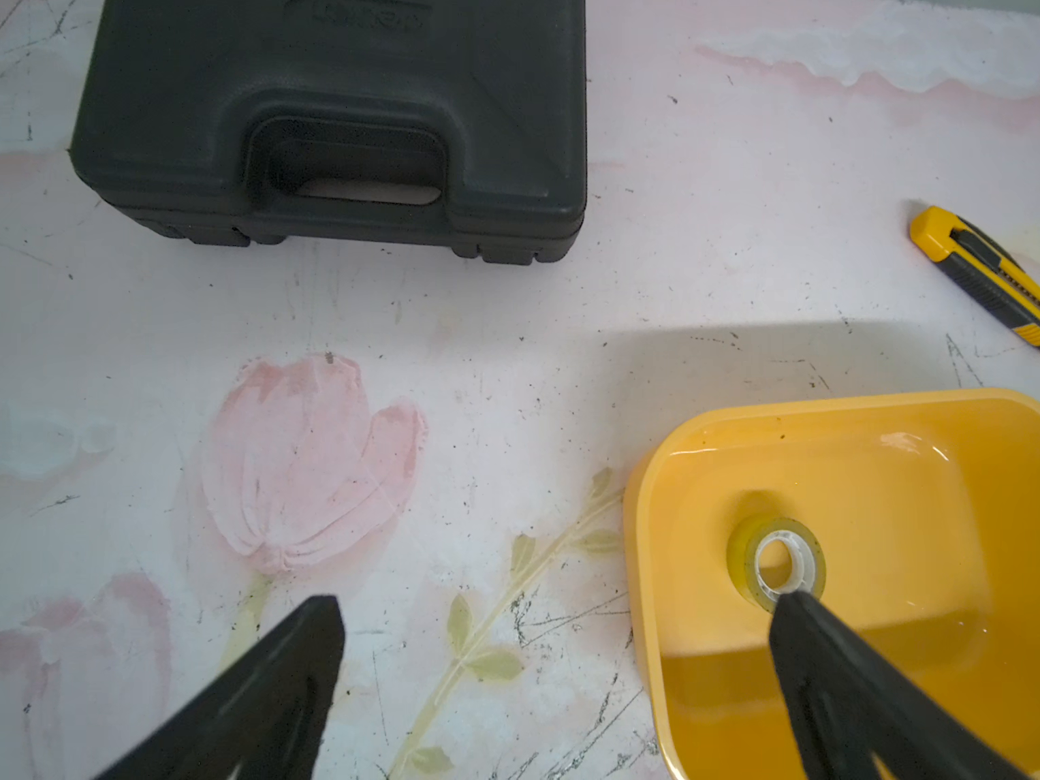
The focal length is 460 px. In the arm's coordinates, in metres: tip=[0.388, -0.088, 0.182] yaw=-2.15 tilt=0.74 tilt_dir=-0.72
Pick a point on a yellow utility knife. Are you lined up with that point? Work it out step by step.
Yellow utility knife: pixel (954, 242)
Spot straight below the gripper: (521, 541)
Error right in the picture ~ 0.287 m
Error up in the picture ~ 0.176 m
Picture right, in the arm's axes = (cos(yaw), sin(yaw)) = (cos(-2.15), sin(-2.15)) = (-0.547, -0.837)
Picture up, in the arm's axes = (-sin(yaw), cos(yaw)) = (0.837, -0.547)
Move = error right * picture right + error up * picture up = 0.287 * (-0.547, -0.837) + 0.176 * (0.837, -0.547) = (-0.010, -0.336) m
Goal = tip + move = (0.388, -0.088) + (-0.010, -0.336) = (0.378, -0.424) m
Distance to move = sqrt((-0.010)**2 + (-0.336)**2) = 0.336 m
Lined up (within 0.02 m)? 0.336 >= 0.02, so no
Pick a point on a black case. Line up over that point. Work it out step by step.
Black case: pixel (273, 74)
Spot straight below the gripper: (521, 541)
Error right in the picture ~ -0.123 m
Error up in the picture ~ 0.201 m
Picture right, in the arm's axes = (cos(yaw), sin(yaw)) = (cos(-2.15), sin(-2.15)) = (-0.547, -0.837)
Picture up, in the arm's axes = (-sin(yaw), cos(yaw)) = (0.837, -0.547)
Move = error right * picture right + error up * picture up = -0.123 * (-0.547, -0.837) + 0.201 * (0.837, -0.547) = (0.236, -0.007) m
Goal = tip + move = (0.388, -0.088) + (0.236, -0.007) = (0.624, -0.095) m
Distance to move = sqrt(0.236**2 + (-0.007)**2) = 0.236 m
Lined up to begin with (within 0.02 m)? 0.236 >= 0.02, so no
